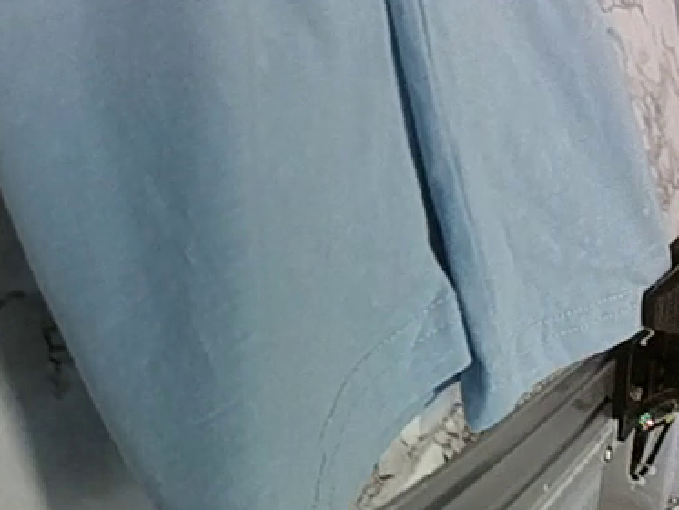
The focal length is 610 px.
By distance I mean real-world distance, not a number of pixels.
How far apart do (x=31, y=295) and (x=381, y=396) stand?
9.3cm

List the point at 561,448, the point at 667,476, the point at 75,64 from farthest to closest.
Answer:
the point at 667,476 → the point at 561,448 → the point at 75,64

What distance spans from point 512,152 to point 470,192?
0.089 ft

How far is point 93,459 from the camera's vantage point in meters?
0.105

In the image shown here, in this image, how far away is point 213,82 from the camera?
0.335ft

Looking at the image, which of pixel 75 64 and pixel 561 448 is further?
pixel 561 448

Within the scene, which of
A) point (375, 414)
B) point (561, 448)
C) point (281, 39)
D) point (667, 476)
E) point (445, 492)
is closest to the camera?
point (281, 39)

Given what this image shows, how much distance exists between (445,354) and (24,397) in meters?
0.120

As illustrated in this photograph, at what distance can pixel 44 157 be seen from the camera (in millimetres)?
89

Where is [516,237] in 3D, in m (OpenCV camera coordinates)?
(0.059, -0.007, 0.199)

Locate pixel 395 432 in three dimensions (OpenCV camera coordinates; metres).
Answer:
(0.016, 0.047, 0.161)

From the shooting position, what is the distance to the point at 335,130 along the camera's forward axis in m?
0.143

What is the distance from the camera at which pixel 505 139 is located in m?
0.194

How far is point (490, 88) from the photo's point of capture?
189mm

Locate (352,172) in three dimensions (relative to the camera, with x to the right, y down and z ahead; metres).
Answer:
(0.003, -0.020, 0.148)

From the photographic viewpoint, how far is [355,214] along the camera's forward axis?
0.487 feet

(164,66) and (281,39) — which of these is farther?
(281,39)

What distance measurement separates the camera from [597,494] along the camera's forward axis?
35.8 cm

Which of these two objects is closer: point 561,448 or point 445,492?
point 445,492

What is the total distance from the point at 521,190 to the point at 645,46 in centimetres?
29.2

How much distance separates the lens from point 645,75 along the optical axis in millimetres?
393

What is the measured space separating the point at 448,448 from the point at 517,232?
0.249 ft
